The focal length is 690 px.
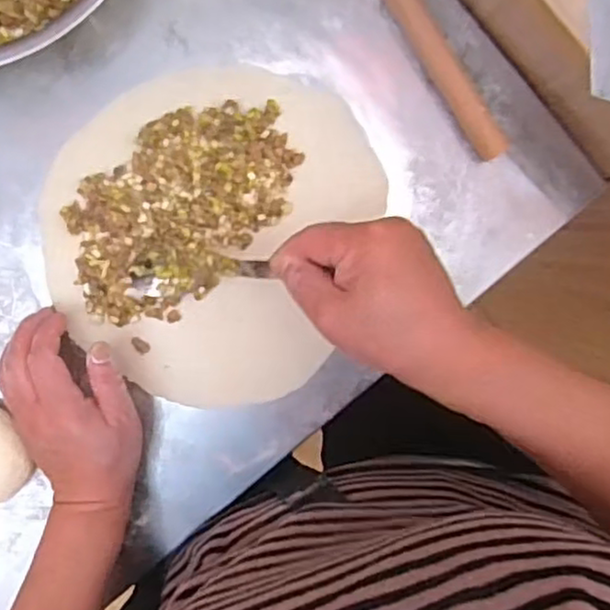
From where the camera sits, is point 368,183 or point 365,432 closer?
point 368,183

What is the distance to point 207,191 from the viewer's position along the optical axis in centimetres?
46.7

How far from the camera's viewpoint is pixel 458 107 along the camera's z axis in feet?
1.564

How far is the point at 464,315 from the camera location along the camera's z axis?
0.362 m

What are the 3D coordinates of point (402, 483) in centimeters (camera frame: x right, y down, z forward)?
(6.3, 11.7, 46.9)

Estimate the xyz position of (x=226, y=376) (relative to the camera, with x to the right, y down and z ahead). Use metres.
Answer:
(-0.057, 0.051, 0.492)

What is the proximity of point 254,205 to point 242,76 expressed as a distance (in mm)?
91

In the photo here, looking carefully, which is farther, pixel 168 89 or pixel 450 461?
pixel 450 461

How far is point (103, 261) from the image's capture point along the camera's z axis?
467 mm

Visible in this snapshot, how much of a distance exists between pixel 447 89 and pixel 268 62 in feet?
0.406

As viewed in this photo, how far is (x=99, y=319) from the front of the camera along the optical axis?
47.4 centimetres

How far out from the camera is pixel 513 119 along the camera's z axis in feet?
1.618

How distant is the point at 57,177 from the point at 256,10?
0.181 m

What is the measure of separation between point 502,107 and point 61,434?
373mm

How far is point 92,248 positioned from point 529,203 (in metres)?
0.309

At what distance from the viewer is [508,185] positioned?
0.500 metres

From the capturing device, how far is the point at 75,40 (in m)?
0.454

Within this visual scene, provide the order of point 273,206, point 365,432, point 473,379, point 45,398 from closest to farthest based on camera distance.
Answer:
point 473,379 < point 45,398 < point 273,206 < point 365,432

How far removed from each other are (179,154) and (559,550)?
1.071ft

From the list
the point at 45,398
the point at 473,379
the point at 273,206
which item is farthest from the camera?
the point at 273,206

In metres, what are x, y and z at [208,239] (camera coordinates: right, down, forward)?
(-0.068, -0.046, 0.476)

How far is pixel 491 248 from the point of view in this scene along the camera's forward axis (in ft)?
1.661
